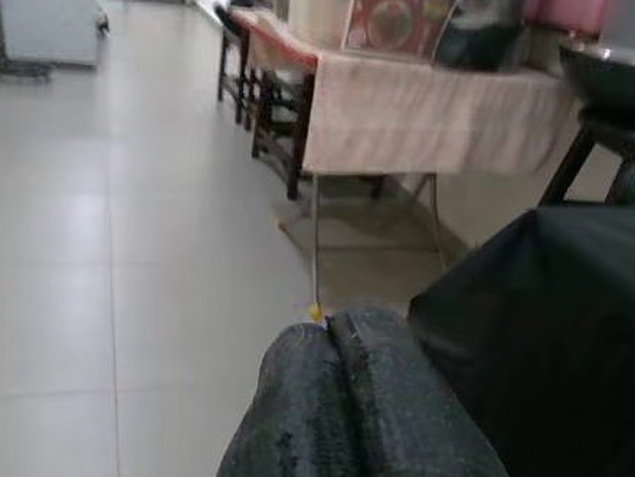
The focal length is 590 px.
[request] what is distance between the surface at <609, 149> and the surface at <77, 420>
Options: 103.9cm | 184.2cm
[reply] 103.9cm
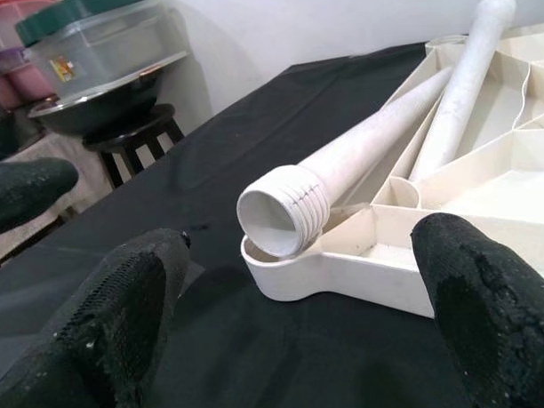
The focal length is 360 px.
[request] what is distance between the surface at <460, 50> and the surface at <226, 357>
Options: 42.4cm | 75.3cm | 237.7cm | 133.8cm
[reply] 42.4cm
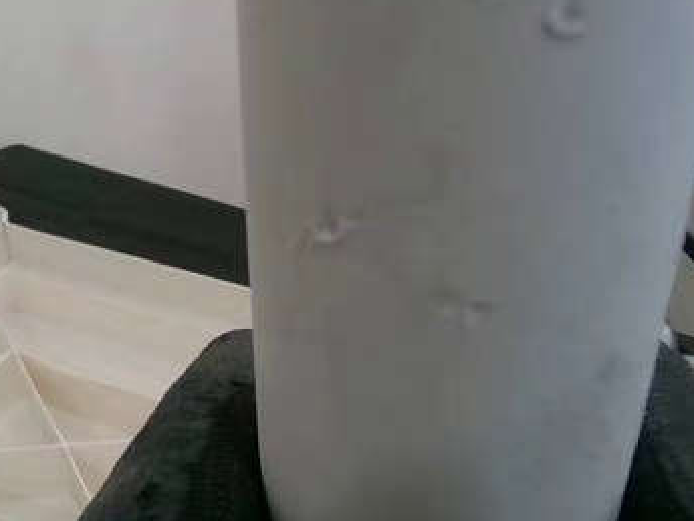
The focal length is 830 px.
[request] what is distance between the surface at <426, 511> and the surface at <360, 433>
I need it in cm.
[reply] 0.7cm.
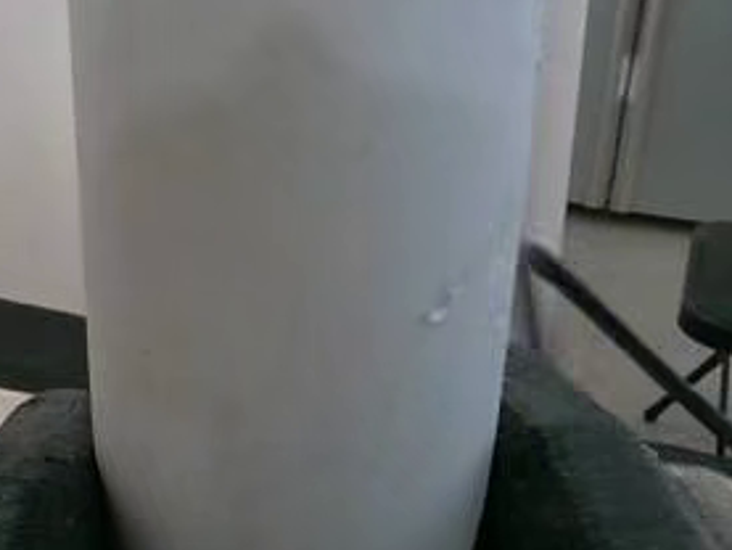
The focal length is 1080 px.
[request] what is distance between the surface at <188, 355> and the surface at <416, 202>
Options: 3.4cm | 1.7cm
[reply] 1.7cm
